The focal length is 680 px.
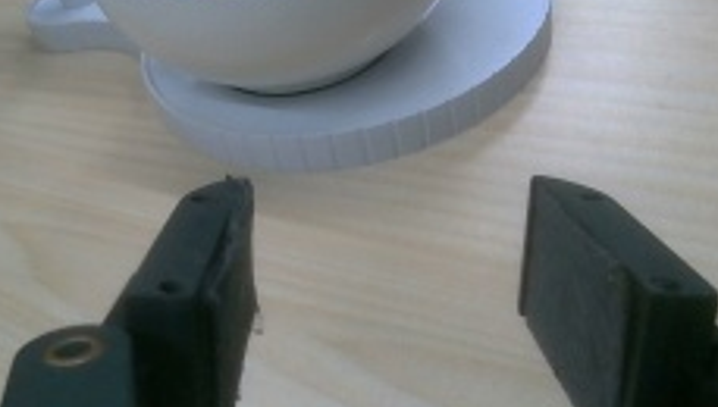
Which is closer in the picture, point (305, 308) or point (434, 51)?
point (305, 308)

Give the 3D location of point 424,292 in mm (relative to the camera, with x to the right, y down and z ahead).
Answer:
(18, 24, 186)

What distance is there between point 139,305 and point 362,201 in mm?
146

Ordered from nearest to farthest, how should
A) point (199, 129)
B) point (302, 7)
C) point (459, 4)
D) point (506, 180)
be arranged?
point (302, 7) → point (506, 180) → point (199, 129) → point (459, 4)

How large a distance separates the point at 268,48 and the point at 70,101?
0.426 feet

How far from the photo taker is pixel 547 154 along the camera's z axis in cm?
21.8

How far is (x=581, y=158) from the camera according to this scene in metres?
0.216

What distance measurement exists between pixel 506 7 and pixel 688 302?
207 millimetres

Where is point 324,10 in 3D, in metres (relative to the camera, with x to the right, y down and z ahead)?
(-0.010, -0.054, 0.190)

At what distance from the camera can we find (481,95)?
0.753 feet

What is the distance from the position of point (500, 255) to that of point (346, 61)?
0.077 meters

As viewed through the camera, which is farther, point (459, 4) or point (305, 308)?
point (459, 4)

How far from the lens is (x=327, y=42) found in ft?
0.659

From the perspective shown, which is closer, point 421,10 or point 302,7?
point 302,7

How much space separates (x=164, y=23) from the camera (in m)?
0.197

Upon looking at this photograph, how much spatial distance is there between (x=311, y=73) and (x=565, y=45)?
0.105m

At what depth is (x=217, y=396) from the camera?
0.076m

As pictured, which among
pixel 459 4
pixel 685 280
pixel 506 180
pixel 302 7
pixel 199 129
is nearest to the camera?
pixel 685 280

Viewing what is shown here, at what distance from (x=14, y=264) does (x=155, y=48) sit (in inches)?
3.39

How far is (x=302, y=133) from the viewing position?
220mm

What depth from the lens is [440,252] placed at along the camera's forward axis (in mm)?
195

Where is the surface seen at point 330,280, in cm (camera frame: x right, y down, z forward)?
(-0.8, 2.2, 19.5)

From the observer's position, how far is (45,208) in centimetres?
23.8
